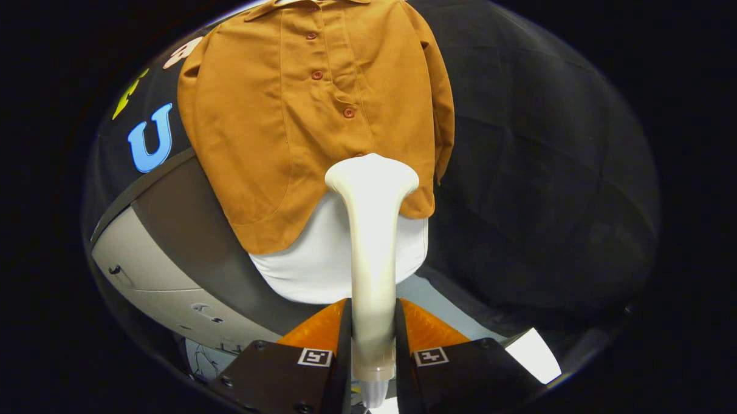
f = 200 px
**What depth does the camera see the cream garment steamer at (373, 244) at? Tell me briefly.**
13.2 centimetres or so.

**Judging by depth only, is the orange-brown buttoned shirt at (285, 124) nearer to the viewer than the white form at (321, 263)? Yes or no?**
Yes

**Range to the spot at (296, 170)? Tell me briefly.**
Estimated at 26.5 centimetres.

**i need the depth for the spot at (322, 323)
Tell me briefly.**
Approximately 9.9 centimetres.

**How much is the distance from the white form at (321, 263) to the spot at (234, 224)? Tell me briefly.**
18.0 centimetres

